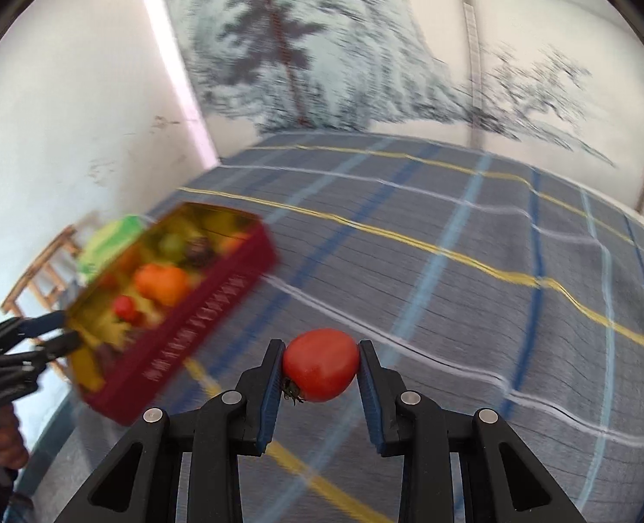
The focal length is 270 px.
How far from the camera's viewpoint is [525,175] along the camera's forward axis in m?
0.337

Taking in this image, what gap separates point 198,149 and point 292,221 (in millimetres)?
991

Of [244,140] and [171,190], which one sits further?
[171,190]

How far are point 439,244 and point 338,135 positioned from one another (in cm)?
45.0

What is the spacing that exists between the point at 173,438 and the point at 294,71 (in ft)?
2.715

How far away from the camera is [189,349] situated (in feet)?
0.660

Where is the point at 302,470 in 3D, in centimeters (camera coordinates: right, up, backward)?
(-1.2, -12.7, -12.5)

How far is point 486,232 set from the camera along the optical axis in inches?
9.85

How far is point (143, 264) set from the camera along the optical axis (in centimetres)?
30.4

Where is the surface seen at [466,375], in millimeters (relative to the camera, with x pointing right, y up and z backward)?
(99, -76, -149)

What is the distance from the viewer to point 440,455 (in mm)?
49

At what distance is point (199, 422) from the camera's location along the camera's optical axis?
61mm

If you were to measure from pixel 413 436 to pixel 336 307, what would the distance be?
6.20 inches

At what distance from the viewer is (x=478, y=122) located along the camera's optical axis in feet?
1.605

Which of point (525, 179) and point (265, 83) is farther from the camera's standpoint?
point (265, 83)

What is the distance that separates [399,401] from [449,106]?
0.663m

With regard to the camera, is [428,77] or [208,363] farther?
[428,77]

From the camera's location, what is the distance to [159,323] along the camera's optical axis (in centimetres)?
17.1

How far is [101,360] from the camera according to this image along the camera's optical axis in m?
0.170

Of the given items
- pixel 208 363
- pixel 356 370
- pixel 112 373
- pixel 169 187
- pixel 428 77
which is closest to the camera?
pixel 356 370

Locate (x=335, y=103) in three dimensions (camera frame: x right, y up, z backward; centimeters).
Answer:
(3.7, 44.3, -65.0)

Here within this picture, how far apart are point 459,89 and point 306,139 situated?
39.6 cm

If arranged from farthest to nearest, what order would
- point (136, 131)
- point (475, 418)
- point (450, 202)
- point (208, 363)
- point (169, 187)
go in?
1. point (169, 187)
2. point (136, 131)
3. point (450, 202)
4. point (208, 363)
5. point (475, 418)
